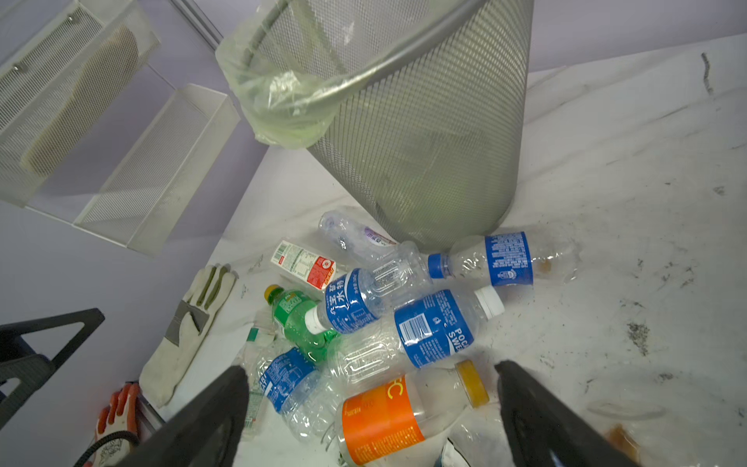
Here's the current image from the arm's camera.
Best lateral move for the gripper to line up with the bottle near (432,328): right.
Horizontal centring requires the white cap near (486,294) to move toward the left.
